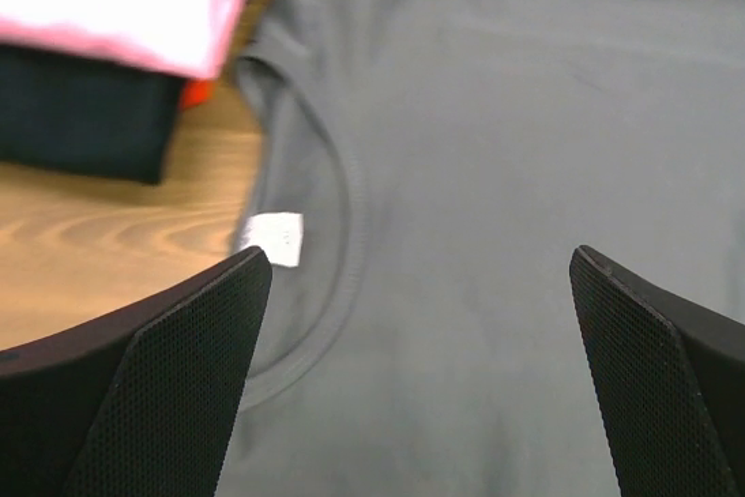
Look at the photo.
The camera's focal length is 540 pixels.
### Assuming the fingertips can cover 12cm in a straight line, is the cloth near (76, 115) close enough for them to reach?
No

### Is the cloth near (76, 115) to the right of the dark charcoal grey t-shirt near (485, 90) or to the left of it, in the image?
left

